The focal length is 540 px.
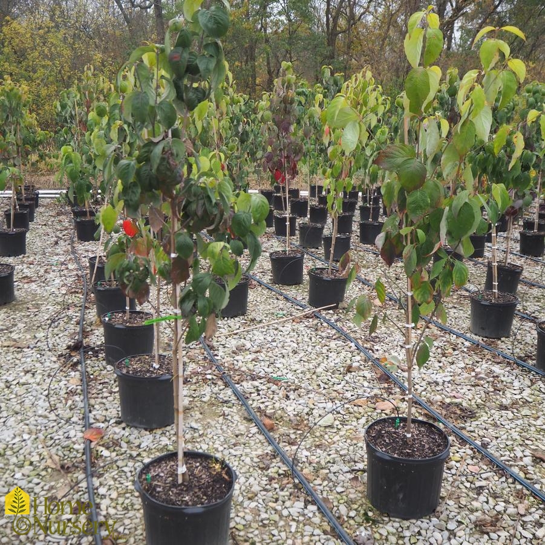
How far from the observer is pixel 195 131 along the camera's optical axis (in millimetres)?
3406

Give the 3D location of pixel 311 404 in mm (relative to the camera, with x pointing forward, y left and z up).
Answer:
(3076, -222, -756)

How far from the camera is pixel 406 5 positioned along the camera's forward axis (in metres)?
14.5

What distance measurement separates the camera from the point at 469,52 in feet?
58.5

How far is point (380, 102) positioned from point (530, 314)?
2780 mm

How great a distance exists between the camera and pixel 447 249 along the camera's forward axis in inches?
259

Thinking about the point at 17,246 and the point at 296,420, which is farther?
the point at 17,246

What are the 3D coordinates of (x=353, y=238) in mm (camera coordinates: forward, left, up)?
(7613, -1149, 489)

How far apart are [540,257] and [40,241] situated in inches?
252

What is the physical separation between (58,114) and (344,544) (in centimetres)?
870

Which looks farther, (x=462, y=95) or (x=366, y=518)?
(x=366, y=518)

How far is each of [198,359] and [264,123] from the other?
5889 millimetres

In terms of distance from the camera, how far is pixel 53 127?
14086mm

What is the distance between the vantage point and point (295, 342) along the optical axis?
3.96m

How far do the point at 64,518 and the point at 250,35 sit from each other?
59.7ft

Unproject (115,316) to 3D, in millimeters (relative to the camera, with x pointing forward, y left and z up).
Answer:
(3604, 1052, -292)

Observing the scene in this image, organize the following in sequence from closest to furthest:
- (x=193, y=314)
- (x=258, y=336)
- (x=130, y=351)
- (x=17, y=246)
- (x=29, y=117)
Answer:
(x=193, y=314) < (x=130, y=351) < (x=258, y=336) < (x=17, y=246) < (x=29, y=117)

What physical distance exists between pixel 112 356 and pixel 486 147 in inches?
108

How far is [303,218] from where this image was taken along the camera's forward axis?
905 centimetres

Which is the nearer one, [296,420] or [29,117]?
[296,420]

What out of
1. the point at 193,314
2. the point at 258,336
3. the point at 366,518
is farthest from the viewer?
the point at 258,336

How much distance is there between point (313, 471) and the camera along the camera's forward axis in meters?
2.48

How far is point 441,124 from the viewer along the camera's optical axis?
1905mm
